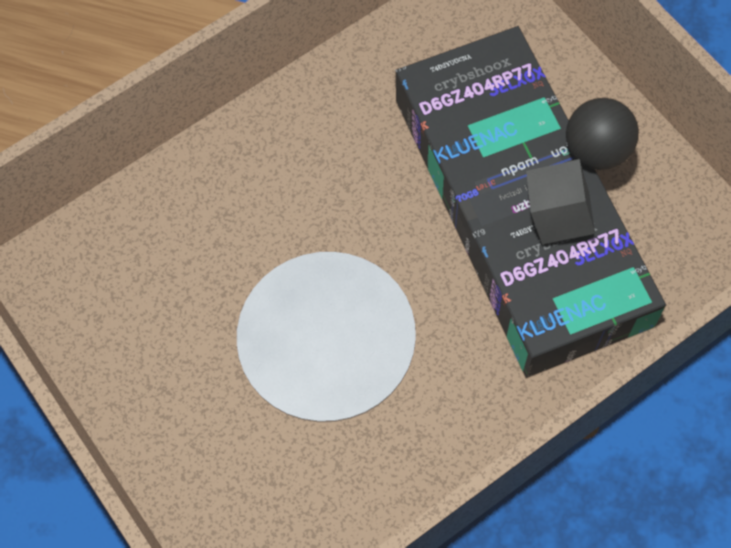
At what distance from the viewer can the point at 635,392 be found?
65.1cm

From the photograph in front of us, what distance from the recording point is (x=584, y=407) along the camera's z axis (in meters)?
0.60

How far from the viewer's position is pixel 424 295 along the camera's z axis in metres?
0.70

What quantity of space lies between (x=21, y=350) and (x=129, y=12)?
26.6cm

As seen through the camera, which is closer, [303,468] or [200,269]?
[303,468]

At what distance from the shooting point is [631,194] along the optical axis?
719mm

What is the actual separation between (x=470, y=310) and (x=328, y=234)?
0.311 feet

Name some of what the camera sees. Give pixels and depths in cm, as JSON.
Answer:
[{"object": "ball", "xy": [602, 133], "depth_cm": 65.2}, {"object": "box", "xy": [482, 188], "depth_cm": 68.1}]

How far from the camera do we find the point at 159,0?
78.5 cm

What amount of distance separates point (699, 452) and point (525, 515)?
101mm

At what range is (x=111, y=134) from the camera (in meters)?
0.70

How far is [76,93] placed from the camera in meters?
0.76

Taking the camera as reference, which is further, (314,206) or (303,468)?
(314,206)

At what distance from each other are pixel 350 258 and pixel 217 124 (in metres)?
0.12

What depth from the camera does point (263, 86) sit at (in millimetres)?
755

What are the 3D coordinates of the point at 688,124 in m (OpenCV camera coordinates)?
(0.190, -0.088, 0.718)

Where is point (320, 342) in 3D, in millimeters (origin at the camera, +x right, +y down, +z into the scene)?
(-25, 38, 686)
